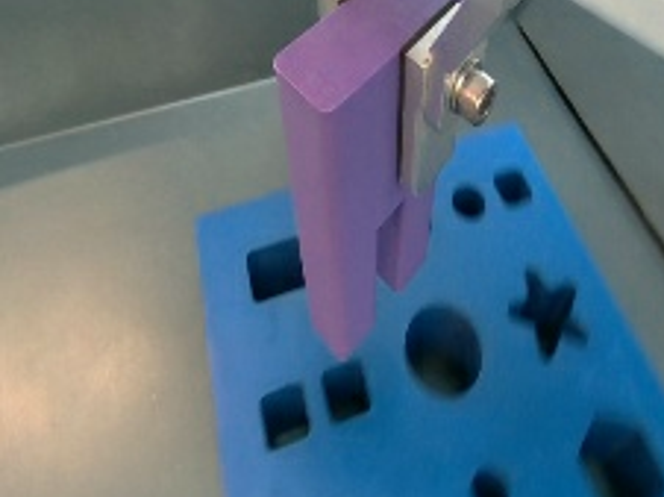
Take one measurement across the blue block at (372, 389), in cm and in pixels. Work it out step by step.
Real size ≈ 23.1 cm
Edge pixels: (218, 407), (647, 359)
Apparent size = √((647 - 218)² + (407 - 359)²) = 432 px
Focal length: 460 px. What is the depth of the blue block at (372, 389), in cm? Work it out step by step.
Depth = focal length · real size / apparent size = 460 · 23.1 / 432 = 24.6 cm
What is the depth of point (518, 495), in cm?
21.7
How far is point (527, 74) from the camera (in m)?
0.435
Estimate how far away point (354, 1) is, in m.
0.120
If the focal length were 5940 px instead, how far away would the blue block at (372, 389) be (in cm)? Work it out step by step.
Depth = focal length · real size / apparent size = 5940 · 23.1 / 432 = 317.6 cm
